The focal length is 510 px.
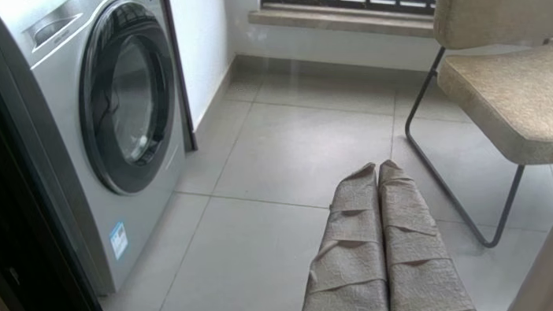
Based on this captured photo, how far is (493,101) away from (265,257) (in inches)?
31.04

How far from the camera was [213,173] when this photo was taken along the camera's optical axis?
69.05 inches

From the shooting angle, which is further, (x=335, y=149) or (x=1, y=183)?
(x=335, y=149)

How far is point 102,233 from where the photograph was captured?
1.245m

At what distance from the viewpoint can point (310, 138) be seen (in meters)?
1.876

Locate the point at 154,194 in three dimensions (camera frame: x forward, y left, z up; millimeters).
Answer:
(1492, 346, -118)

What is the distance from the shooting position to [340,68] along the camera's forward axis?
213.9cm

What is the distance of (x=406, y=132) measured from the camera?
1.854m

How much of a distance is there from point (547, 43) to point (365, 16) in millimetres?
684

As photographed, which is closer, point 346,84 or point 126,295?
point 126,295

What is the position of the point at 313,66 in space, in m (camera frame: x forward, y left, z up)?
(2.158, -0.160, 0.365)

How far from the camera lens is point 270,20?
2.050m

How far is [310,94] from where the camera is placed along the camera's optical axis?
207.1 centimetres

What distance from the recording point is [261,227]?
1569 mm

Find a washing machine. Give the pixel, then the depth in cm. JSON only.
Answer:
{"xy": [89, 77], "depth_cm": 112.6}

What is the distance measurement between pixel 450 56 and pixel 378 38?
46.4 centimetres

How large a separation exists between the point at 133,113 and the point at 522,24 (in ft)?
4.051

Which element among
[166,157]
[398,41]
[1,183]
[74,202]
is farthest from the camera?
[398,41]
